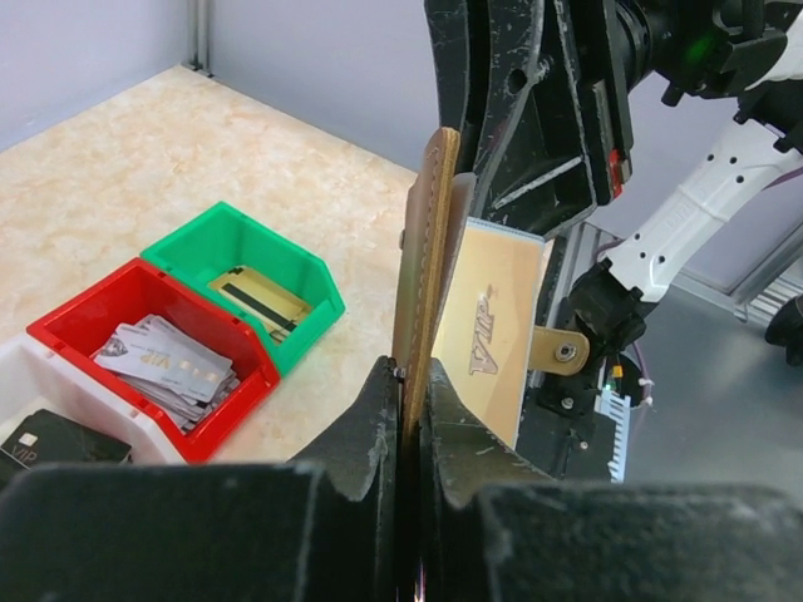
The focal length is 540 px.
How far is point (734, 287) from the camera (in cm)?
88.9
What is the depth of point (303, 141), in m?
0.869
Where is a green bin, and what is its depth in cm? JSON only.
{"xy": [222, 243], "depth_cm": 62.2}
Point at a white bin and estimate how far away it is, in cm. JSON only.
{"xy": [19, 381], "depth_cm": 45.4}
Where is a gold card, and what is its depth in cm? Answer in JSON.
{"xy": [488, 316], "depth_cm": 19.3}
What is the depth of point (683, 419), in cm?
68.2
